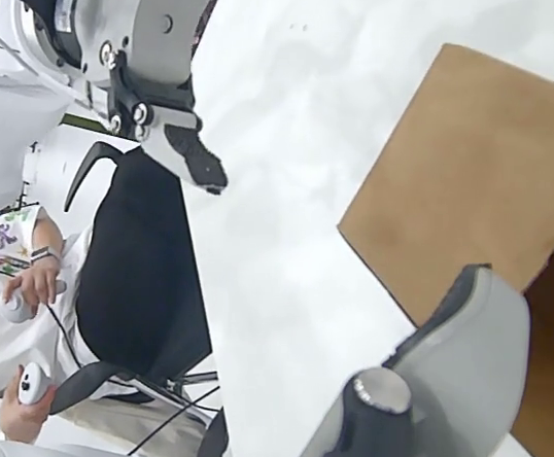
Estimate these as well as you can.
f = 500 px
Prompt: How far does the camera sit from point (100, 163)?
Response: 101.4 cm

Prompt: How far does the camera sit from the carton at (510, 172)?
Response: 16.3 cm

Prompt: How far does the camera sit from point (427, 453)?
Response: 8.2 cm

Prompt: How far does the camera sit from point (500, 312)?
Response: 9.4 cm

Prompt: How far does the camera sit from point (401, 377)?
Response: 8.6 cm

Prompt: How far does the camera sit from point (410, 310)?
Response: 18.4 cm

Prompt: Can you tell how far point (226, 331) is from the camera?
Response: 46.9 cm

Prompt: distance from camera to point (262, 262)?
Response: 43.4 cm

